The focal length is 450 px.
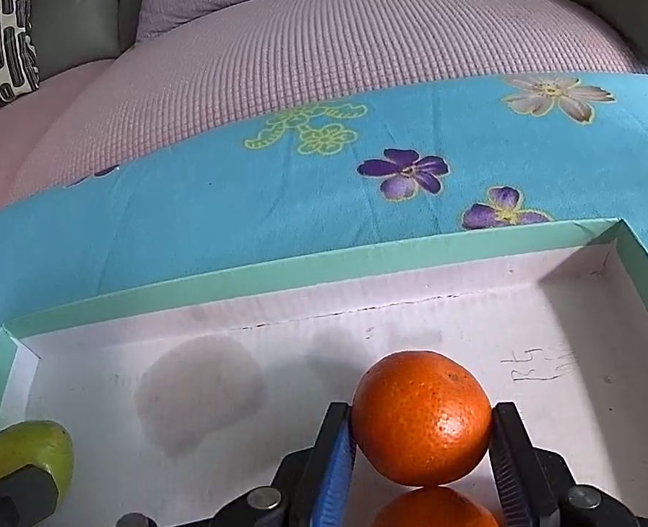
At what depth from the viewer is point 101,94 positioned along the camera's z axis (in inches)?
18.62

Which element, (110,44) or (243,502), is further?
(110,44)

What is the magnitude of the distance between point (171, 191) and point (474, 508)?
9.62 inches

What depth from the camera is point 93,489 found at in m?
0.145

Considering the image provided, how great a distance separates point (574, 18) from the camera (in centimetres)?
35.7

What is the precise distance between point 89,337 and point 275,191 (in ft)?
0.404

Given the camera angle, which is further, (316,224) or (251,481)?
(316,224)

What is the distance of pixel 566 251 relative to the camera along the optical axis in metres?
0.149

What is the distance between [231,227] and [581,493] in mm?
200

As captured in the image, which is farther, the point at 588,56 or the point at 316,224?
the point at 588,56

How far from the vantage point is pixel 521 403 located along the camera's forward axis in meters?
0.131

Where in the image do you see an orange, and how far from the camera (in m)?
[420,417], 0.100 m

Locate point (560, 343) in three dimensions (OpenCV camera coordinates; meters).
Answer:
(0.085, 0.028, 0.142)

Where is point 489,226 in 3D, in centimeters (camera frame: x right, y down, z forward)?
(7.4, -1.7, 19.0)

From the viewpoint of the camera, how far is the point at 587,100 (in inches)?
9.76

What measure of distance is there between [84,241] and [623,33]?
0.513 meters

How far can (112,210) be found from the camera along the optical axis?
10.81 inches

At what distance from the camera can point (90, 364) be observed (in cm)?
18.6
